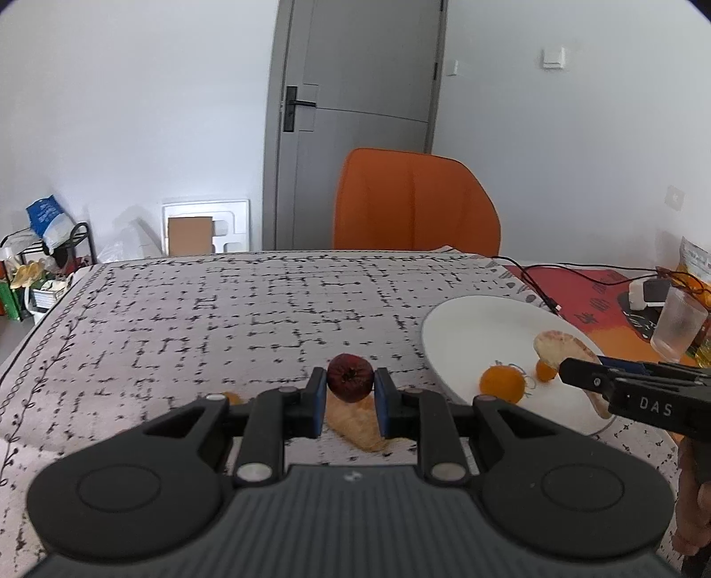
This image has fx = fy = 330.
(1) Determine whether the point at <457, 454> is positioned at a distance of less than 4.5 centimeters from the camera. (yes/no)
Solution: No
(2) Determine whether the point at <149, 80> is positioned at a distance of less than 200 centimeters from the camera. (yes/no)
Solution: Yes
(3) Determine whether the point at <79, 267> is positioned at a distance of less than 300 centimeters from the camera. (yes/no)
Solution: Yes
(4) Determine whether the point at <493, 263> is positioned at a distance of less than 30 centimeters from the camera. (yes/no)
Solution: No
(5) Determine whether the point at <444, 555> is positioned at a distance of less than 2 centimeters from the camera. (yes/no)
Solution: No
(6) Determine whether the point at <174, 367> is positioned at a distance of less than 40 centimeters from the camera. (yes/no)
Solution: Yes
